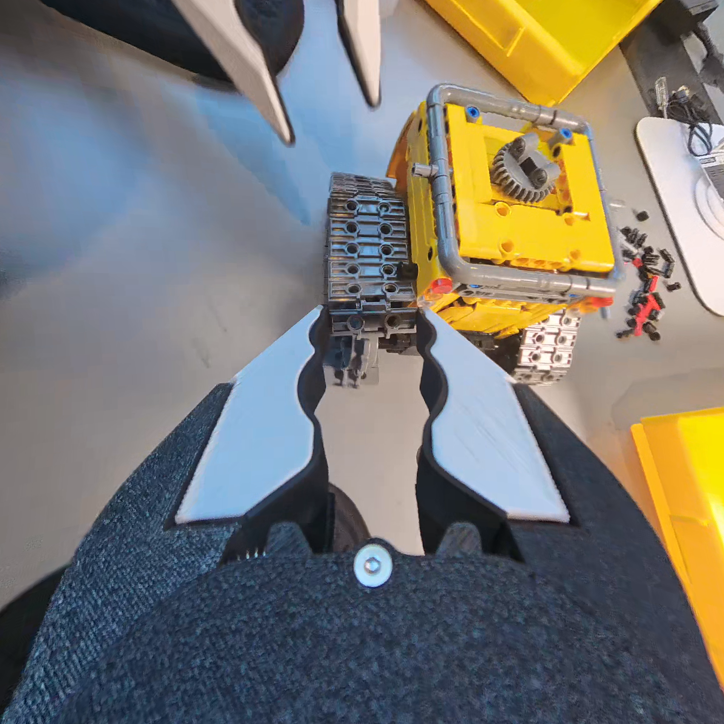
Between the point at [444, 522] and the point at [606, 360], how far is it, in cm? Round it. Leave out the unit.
27

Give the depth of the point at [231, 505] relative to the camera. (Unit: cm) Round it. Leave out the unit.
7

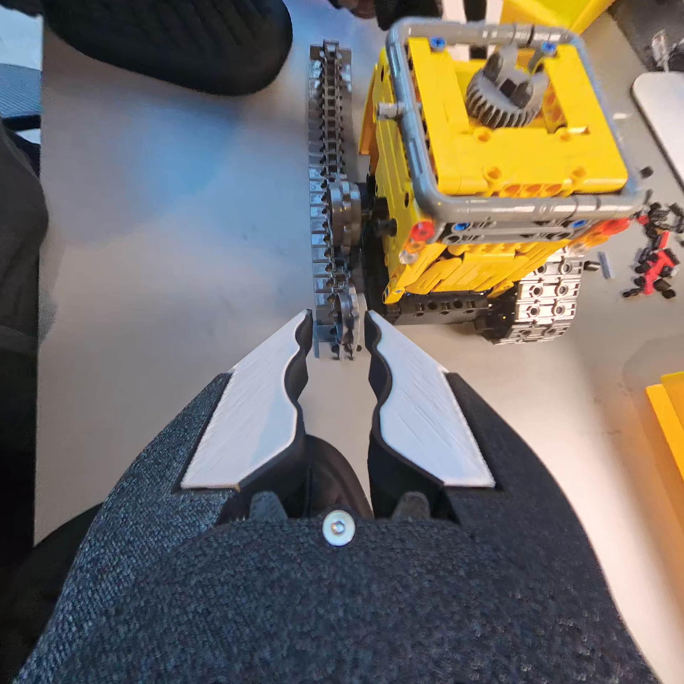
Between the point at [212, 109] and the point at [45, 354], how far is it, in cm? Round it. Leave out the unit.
23

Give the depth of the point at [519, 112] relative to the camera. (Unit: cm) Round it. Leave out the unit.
11

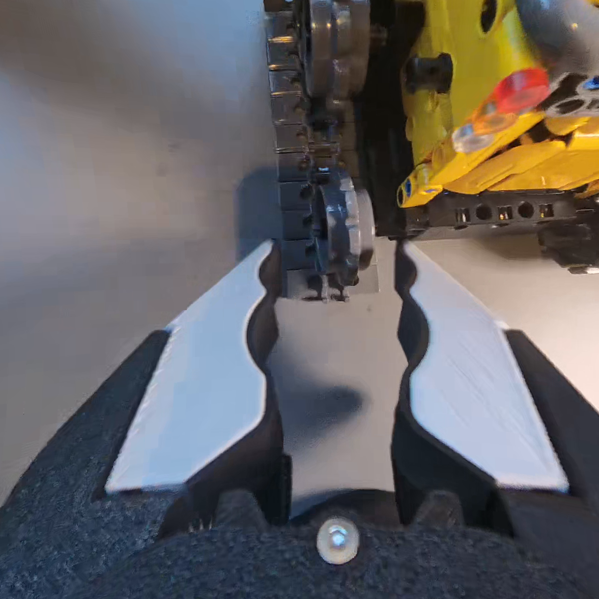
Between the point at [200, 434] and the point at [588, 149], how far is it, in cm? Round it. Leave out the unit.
11

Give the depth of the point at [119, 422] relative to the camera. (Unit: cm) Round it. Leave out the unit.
8

